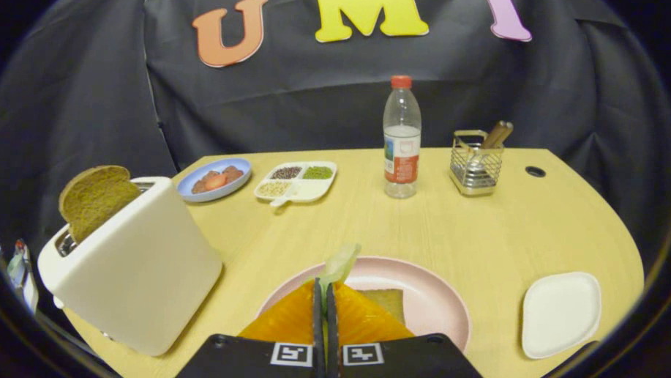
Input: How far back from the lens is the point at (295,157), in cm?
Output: 68
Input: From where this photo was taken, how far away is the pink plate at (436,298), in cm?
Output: 21
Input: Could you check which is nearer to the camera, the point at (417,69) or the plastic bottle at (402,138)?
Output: plastic bottle at (402,138)
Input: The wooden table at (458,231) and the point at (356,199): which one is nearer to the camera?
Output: wooden table at (458,231)
